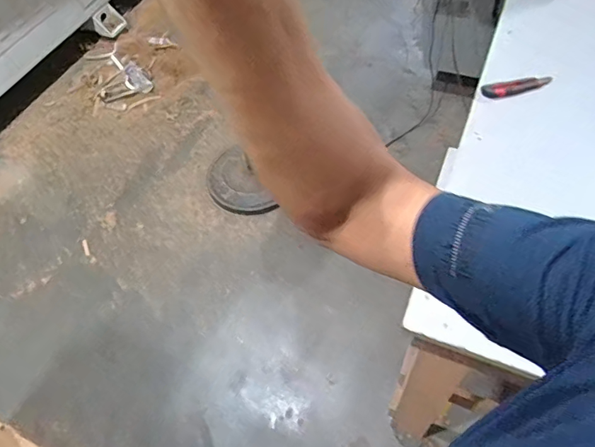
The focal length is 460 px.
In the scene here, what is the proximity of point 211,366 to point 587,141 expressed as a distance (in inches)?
57.35

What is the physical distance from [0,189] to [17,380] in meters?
1.038

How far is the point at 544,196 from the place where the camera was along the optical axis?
167.7cm

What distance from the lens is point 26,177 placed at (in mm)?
2247

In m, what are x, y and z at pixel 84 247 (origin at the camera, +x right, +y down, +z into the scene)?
(-0.912, 0.104, 1.985)

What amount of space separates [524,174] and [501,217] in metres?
1.467

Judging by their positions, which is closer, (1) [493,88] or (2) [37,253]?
(1) [493,88]

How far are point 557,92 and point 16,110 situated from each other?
256.0 cm

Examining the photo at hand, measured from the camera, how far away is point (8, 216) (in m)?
2.132

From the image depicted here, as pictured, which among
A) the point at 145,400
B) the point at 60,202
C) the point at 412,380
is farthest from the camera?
the point at 60,202

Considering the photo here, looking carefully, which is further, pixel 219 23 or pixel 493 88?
pixel 493 88

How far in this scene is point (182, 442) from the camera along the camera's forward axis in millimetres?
1484

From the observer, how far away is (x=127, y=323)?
177.9 cm

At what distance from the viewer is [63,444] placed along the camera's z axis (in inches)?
59.21

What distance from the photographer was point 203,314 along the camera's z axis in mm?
1788

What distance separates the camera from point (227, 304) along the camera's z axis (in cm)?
180.6

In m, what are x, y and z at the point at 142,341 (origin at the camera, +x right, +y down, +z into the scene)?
(-0.580, 0.443, 1.734)

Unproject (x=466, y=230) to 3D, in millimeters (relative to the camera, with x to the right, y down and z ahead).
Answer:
(103, 4, 284)

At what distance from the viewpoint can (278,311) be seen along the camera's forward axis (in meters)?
1.770

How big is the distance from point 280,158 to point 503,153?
1355mm

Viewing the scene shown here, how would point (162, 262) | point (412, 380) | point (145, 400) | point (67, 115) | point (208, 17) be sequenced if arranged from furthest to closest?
point (67, 115) > point (162, 262) > point (145, 400) > point (412, 380) > point (208, 17)

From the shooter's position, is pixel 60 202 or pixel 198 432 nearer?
pixel 198 432

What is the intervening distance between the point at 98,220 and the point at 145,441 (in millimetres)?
1003
